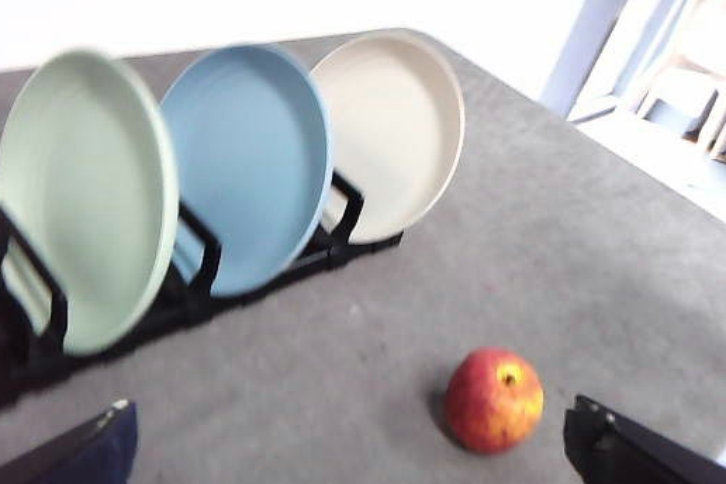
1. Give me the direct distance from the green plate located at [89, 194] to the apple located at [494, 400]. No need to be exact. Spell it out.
Three hundred thirty millimetres
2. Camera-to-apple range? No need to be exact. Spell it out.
Four hundred sixty-five millimetres
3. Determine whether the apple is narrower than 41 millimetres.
Nope
